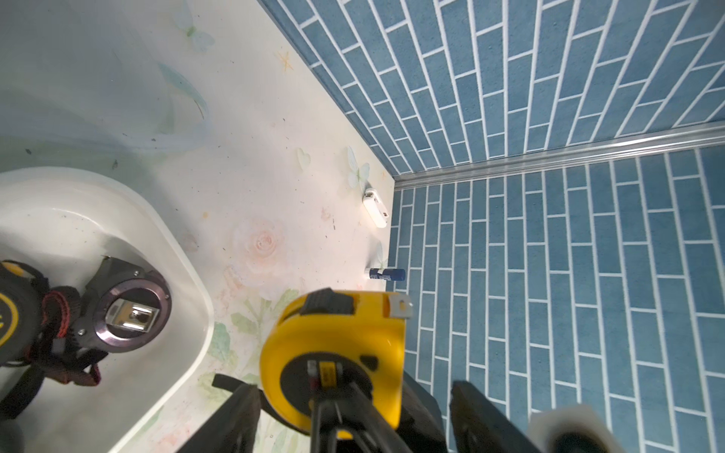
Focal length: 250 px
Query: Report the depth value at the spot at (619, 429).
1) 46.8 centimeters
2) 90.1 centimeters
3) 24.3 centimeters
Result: 1
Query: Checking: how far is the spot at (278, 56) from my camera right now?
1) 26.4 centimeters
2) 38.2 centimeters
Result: 2
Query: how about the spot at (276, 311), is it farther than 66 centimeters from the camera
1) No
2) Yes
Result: 1
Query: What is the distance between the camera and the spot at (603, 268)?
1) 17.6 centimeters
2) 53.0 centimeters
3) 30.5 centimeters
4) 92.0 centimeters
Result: 2
